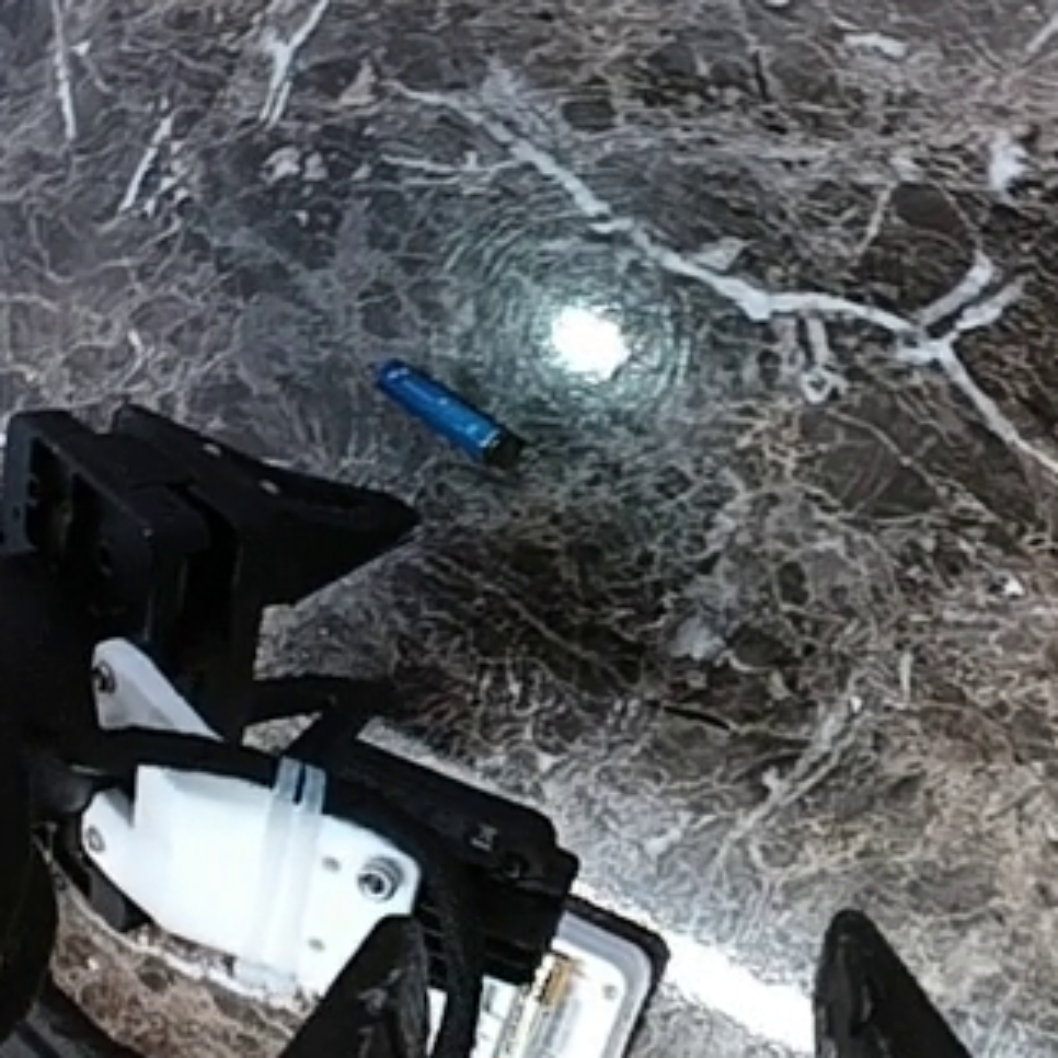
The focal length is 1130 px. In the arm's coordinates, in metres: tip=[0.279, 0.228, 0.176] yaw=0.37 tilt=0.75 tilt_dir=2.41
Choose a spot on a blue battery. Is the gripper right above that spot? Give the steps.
Blue battery: pixel (402, 382)
Spot straight below the gripper: (907, 753)
Gap right in the image ≈ -0.134 m
Gap up in the image ≈ 0.097 m
Image right, in the arm's axes = (cos(yaw), sin(yaw)) = (cos(0.37), sin(0.37)) = (0.932, 0.362)
Image up, in the arm's axes = (-sin(yaw), cos(yaw)) = (-0.362, 0.932)
Move = gap right * image right + gap up * image up = -0.134 * (0.932, 0.362) + 0.097 * (-0.362, 0.932) = (-0.160, 0.042) m
Target = tip + move = (0.279, 0.228) + (-0.160, 0.042) = (0.119, 0.270) m
Length of the move = sqrt((-0.160)^2 + 0.042^2) = 0.165 m
Lined up (within 0.02 m)? 0.165 >= 0.02, so no
